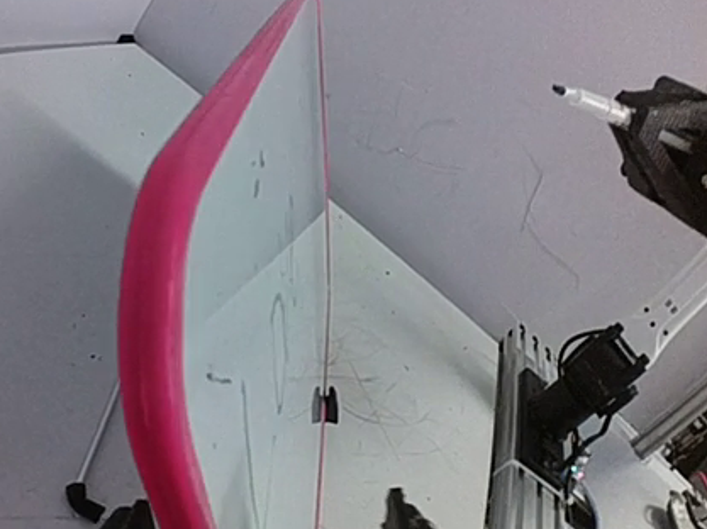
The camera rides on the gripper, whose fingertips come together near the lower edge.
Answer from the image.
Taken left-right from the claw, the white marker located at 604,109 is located 6 inches right.
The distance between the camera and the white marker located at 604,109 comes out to 8 inches.
